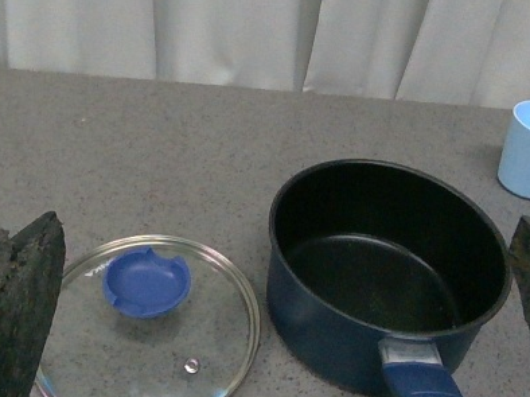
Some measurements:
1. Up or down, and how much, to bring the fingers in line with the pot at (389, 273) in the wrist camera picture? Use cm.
25.8 centimetres down
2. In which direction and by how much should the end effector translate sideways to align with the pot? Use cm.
12.2 centimetres right
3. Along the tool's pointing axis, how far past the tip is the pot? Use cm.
25.2 centimetres
